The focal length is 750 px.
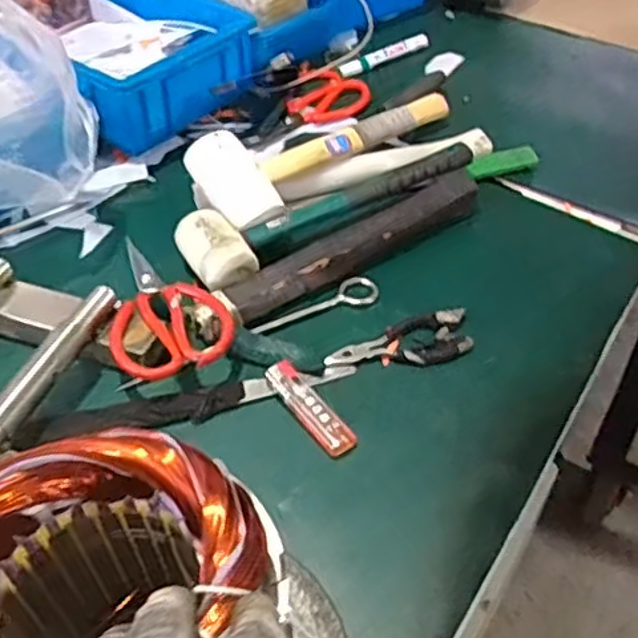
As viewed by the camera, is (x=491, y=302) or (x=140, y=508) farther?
(x=491, y=302)

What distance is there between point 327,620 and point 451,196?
39.5 cm

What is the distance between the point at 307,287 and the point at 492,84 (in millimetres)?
463

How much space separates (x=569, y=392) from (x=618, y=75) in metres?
0.49

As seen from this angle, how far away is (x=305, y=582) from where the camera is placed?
1.485 ft

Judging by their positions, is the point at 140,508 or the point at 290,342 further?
the point at 290,342

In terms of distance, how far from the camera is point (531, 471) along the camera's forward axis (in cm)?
51.9

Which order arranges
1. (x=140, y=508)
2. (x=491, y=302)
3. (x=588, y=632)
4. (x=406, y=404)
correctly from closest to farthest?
1. (x=140, y=508)
2. (x=406, y=404)
3. (x=491, y=302)
4. (x=588, y=632)

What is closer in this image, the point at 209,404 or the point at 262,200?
the point at 209,404

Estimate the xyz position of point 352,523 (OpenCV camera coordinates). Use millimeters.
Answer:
(25, 137, 498)

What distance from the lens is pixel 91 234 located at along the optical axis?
2.306 ft

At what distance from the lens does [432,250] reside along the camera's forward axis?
2.140 feet

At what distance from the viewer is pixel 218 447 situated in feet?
1.76

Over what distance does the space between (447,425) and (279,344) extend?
146 millimetres

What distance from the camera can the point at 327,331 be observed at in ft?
1.99

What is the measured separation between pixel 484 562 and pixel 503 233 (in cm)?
30.6

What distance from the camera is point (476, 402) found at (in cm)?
55.6

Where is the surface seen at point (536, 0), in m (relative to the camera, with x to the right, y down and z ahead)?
(0.309, -0.445, 1.040)

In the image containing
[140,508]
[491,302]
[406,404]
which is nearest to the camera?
[140,508]

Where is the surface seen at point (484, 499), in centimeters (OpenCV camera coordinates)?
(11.4, 12.3, 49.8)

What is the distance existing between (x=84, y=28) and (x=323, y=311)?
0.50 meters

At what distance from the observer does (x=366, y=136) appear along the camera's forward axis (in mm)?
742

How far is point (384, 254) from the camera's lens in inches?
25.76
